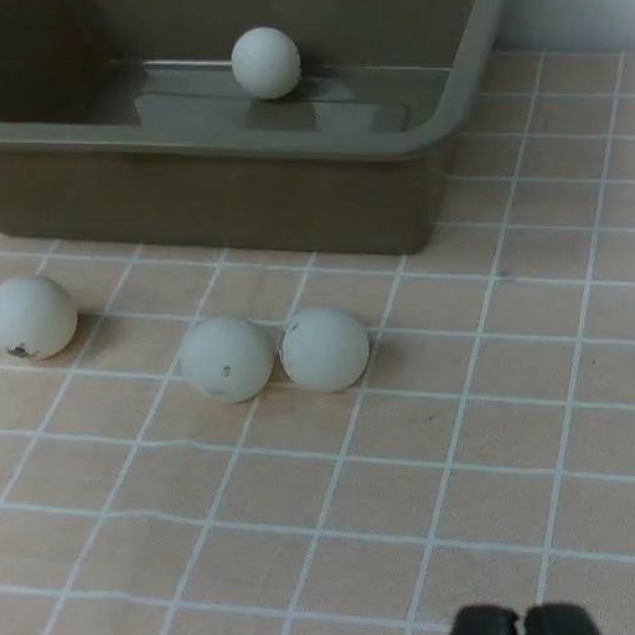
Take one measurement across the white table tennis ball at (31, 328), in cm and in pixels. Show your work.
True size ≈ 3.9 cm
Opposite edges: (31, 275), (31, 359)
Size in the image = 359 - 275 = 84 px
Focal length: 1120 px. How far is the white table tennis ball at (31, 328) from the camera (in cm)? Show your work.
Depth = focal length · true size / size in the image = 1120 · 3.9 / 84 = 52.0 cm
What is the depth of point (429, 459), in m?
0.486
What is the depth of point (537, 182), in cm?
60.4
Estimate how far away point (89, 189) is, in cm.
55.8
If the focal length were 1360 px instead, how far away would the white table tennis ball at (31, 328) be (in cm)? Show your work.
Depth = focal length · true size / size in the image = 1360 · 3.9 / 84 = 63.1 cm
